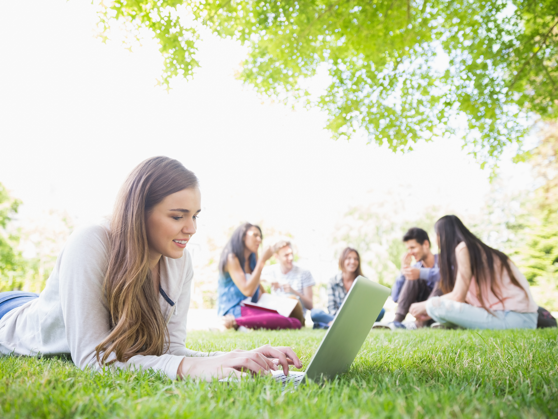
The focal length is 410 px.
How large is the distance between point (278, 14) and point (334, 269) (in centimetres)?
2203

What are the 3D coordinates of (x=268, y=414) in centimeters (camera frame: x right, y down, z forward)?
(-3, 54, 109)

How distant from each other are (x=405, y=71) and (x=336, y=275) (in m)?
3.81

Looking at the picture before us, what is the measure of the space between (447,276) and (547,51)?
4258 millimetres

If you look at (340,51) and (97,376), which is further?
(340,51)

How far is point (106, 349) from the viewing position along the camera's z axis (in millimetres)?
1764

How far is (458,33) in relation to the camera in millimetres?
6449

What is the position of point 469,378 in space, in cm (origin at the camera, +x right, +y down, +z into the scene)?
(77, 68, 164)

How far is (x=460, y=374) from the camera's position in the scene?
1.73 metres

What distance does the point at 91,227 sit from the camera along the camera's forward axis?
1927mm

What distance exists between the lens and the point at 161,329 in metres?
2.05

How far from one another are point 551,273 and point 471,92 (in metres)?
22.1

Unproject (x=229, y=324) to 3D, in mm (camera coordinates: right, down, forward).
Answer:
(-737, 1708, 6151)

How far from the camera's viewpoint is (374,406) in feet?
3.85

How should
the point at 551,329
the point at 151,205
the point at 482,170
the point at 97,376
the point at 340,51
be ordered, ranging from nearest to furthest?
the point at 97,376 < the point at 151,205 < the point at 551,329 < the point at 340,51 < the point at 482,170

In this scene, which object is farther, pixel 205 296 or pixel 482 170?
pixel 205 296

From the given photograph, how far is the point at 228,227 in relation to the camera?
74.8ft

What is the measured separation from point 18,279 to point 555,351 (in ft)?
77.0

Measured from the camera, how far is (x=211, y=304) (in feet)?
70.8

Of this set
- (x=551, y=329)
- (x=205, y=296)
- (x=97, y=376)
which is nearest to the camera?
(x=97, y=376)

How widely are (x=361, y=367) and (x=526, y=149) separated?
6.99 meters

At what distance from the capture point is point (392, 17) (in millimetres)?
5364

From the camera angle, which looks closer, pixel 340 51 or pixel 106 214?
pixel 106 214
